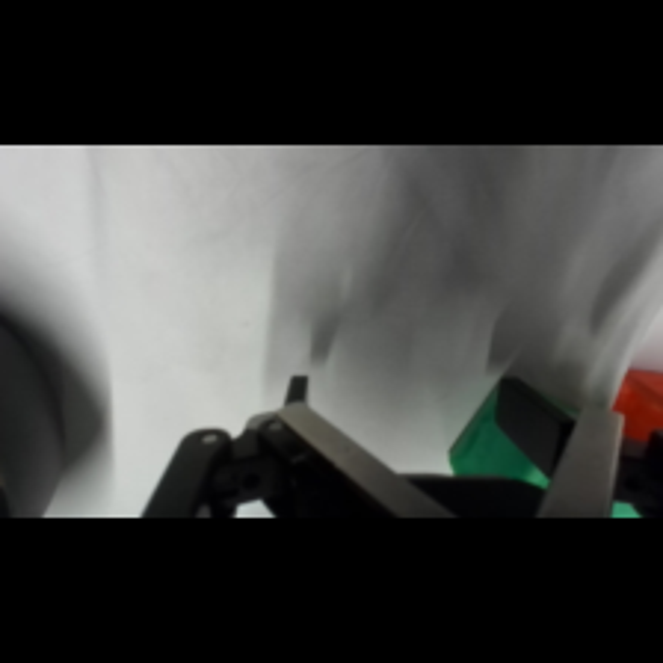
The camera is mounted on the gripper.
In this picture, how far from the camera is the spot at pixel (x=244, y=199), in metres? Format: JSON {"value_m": 0.163}
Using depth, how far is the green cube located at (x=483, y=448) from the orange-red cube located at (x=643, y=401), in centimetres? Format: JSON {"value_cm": 7.5}
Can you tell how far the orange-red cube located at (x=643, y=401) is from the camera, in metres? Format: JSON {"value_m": 0.167}
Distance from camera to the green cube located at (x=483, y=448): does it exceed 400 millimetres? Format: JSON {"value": false}
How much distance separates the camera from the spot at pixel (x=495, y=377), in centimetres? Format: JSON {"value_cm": 18.1}
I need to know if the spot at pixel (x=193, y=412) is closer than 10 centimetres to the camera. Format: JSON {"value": false}
